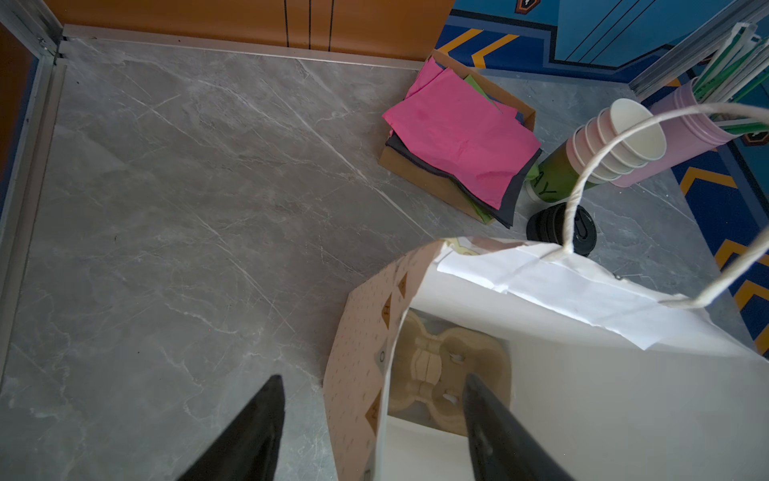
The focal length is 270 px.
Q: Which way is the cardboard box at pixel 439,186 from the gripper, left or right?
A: right
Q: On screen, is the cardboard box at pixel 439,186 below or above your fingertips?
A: above
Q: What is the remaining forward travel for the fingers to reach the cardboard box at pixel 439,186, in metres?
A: 0.335 metres
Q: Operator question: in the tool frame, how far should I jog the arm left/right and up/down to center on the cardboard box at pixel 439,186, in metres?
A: right: 0.103 metres and down: 0.033 metres
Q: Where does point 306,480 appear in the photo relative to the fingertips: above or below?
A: below
